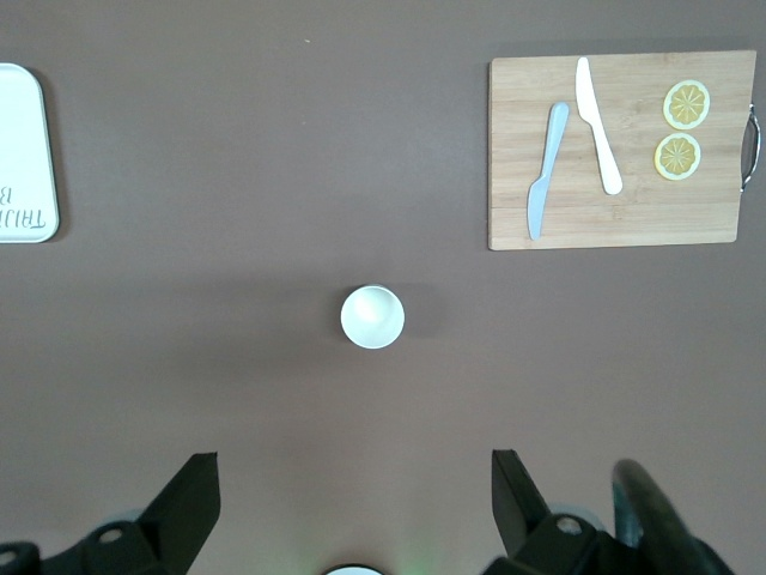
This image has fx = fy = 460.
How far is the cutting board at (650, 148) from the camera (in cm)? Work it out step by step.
Actual span ≈ 32.8 cm
Opposite edges: (490, 154), (741, 146)
Span in pixels = sqrt((741 - 490)^2 + (154 - 146)^2) = 251 px
Depth = focal length * actual span / span in pixels = 460 * 32.8 / 251 = 60.1 cm
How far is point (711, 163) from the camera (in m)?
0.600
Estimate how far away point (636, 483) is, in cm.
11.1
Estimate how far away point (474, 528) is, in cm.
70.3
